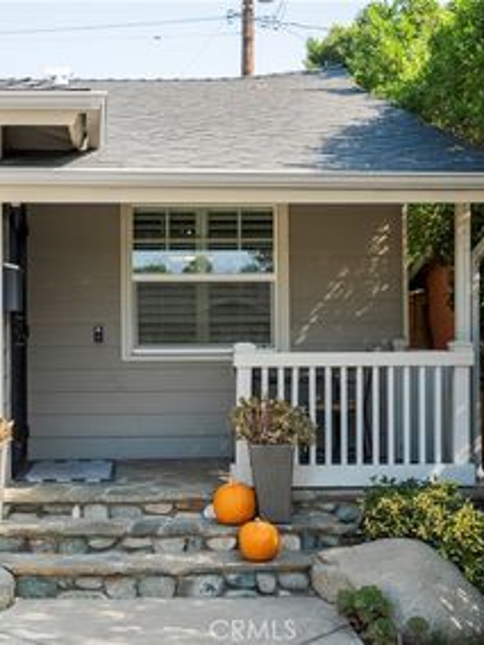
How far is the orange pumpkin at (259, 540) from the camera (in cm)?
500.2
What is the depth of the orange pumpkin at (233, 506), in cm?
532.4
